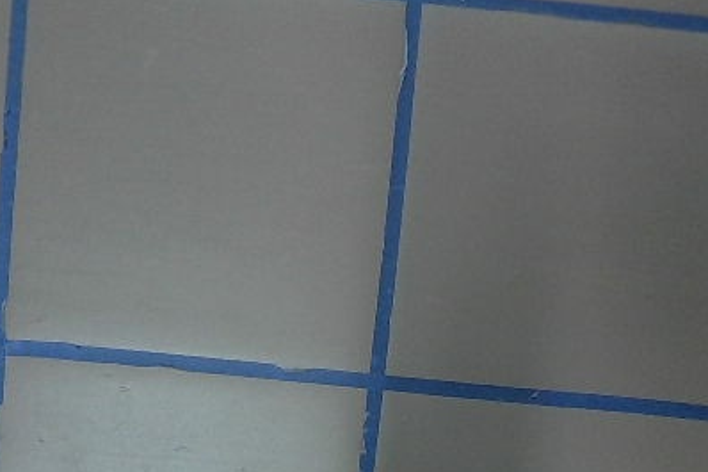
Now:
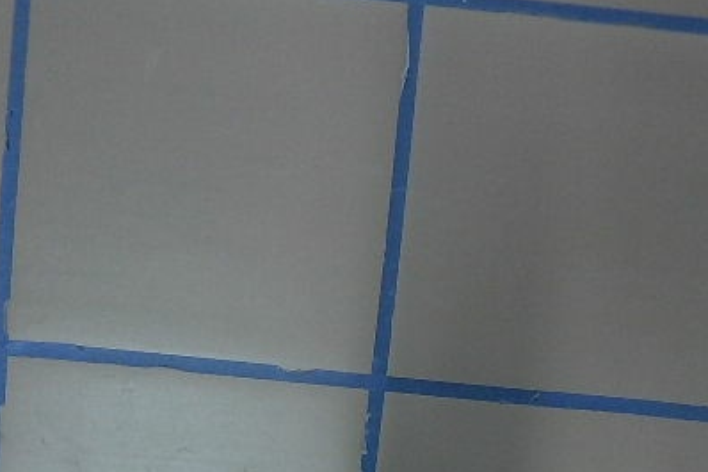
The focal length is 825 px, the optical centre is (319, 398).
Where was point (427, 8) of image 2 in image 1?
[425, 6]
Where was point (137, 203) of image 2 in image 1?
[135, 202]
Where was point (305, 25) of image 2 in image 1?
[303, 24]
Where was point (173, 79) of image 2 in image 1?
[171, 78]
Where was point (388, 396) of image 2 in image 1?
[386, 395]
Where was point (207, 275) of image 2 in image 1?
[205, 274]
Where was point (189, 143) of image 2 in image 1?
[187, 142]
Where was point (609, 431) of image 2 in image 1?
[608, 430]
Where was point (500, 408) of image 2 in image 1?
[499, 407]
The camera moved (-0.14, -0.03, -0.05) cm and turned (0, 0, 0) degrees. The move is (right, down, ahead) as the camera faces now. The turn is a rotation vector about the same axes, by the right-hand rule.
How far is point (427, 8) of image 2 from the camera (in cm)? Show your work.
Match in image 1: (425, 6)
Lens distortion: small
Corrected for the turn = (425, 6) rotated by (0, 0, 0) degrees = (425, 6)
Disparity in x = 425 - 427 = -2 px, too small to triangulate
Depth by eye: about 50.4 cm
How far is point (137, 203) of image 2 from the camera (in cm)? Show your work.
Match in image 1: (135, 202)
Lens distortion: small
Corrected for the turn = (135, 202) rotated by (0, 0, 0) degrees = (135, 202)
Disparity in x = 135 - 137 = -2 px, too small to triangulate
Depth by eye: about 51.3 cm
